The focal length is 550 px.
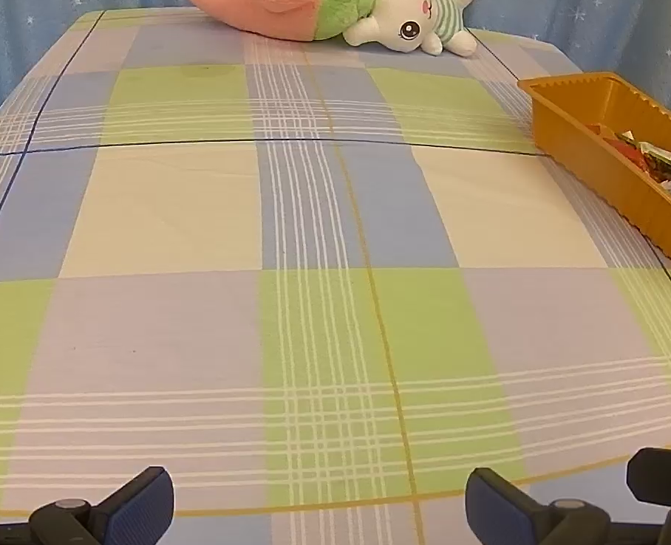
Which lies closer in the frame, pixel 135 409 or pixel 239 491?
pixel 239 491

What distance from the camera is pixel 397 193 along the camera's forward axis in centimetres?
47.0

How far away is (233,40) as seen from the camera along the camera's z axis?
0.681 metres

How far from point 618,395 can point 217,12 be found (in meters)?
0.658

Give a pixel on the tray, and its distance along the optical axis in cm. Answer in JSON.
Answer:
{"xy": [641, 189], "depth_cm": 45.6}

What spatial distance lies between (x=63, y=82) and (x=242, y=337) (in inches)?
17.21

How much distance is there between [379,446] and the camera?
0.296 meters

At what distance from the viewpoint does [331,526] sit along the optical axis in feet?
0.848

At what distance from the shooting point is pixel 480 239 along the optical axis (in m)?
0.440

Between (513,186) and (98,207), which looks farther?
(513,186)

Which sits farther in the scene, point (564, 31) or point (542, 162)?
point (564, 31)

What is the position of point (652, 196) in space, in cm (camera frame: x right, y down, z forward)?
(29.1, -7.8, 44.7)

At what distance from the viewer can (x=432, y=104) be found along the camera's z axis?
0.603 metres

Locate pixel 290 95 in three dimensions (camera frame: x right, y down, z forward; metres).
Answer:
(-0.048, -0.191, 0.573)

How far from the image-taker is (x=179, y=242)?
0.394 metres

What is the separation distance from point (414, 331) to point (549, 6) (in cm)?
80.8

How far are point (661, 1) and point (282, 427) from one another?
43.87 inches

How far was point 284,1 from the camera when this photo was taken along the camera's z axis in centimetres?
61.4
